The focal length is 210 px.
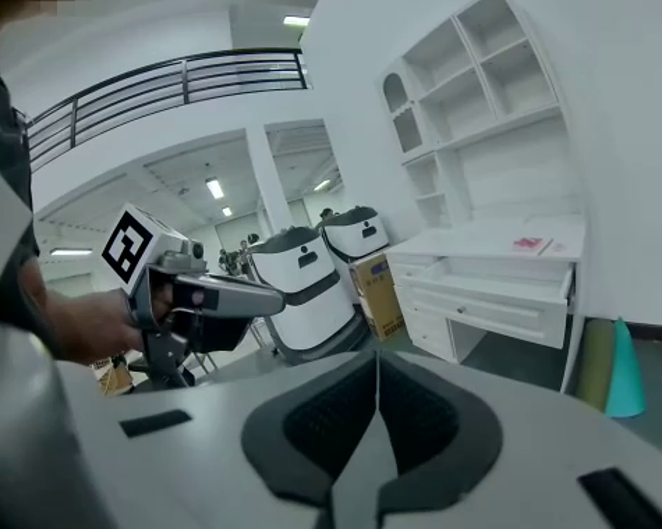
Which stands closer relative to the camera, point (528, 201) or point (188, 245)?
point (188, 245)

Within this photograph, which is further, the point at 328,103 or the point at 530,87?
the point at 328,103

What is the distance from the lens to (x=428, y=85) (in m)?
0.962

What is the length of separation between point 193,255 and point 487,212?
145.3cm

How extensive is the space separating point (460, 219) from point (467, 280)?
0.543m

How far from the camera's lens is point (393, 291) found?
1.599 metres

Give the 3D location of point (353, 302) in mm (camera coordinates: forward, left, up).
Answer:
(1858, -192, -342)

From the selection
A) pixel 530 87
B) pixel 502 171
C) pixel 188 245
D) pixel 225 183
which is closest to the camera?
pixel 188 245

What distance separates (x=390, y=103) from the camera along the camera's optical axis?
1.122m

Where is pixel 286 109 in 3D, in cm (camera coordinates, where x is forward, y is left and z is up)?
(224.0, 63.1, 188.4)

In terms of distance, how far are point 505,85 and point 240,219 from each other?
17.204ft

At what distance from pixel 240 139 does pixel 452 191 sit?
2708 millimetres

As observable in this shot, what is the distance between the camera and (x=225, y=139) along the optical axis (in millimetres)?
2226

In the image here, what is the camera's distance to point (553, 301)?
0.316 metres

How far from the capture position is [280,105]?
2.211 m

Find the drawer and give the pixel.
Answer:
(507,290)

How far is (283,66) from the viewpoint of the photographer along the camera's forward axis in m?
2.329

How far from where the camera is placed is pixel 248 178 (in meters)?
4.338
